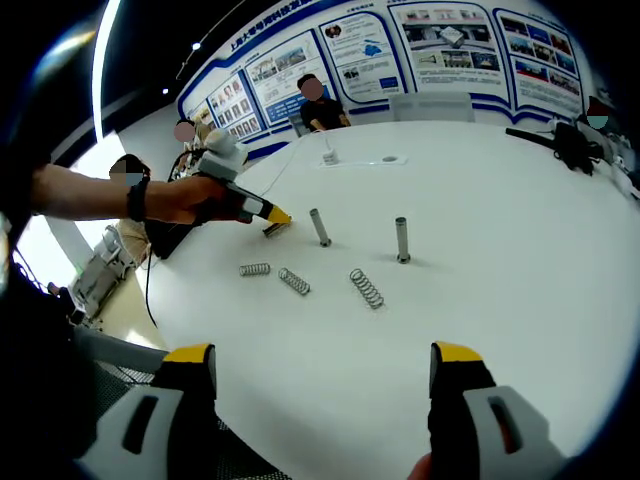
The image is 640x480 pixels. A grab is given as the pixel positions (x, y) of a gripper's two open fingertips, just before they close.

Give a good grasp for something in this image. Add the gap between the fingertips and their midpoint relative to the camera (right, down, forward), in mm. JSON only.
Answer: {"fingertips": [[252, 285], [261, 258]], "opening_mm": 55, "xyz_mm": [-101, 35, 306]}

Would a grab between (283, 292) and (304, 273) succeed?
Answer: Yes

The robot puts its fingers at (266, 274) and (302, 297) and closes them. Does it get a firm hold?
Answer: No

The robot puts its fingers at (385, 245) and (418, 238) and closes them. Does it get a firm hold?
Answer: Yes

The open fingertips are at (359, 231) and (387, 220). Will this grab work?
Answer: No

